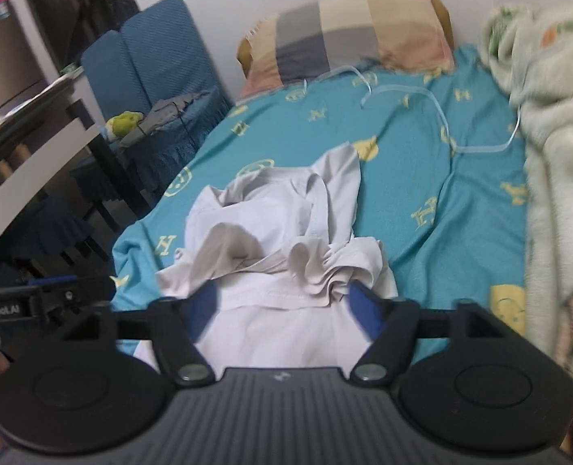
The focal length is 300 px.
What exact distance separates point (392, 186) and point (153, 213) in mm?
484

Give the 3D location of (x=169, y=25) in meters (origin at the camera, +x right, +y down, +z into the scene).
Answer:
(-0.544, -0.947, 1.076)

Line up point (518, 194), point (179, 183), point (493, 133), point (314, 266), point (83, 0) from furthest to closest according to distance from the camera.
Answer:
point (83, 0), point (179, 183), point (493, 133), point (518, 194), point (314, 266)

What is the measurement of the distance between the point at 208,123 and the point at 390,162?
848 mm

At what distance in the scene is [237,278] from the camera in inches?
12.25

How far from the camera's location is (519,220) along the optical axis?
0.299m

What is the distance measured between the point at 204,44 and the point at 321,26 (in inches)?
24.87

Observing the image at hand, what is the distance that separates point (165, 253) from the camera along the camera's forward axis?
471mm

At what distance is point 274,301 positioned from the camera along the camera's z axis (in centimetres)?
28.0

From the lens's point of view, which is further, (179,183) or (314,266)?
(179,183)

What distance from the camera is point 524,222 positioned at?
0.963ft

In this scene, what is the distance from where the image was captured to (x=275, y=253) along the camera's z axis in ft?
1.043

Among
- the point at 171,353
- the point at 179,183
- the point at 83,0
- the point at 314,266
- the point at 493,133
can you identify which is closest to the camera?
the point at 171,353

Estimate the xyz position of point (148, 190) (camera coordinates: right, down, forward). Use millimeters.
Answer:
(-596, -174, 1204)

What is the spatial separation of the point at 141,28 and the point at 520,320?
5.359 feet

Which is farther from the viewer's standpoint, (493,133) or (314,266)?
(493,133)

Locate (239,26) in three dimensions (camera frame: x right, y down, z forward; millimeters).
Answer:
(-206, -898, 1085)

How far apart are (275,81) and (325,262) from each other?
82.5 centimetres

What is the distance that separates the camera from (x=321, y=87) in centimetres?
78.4

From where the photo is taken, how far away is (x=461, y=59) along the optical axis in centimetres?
67.8

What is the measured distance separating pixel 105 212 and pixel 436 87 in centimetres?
158.5

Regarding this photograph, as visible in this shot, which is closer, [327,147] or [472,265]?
[472,265]

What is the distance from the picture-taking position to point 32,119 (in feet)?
1.932
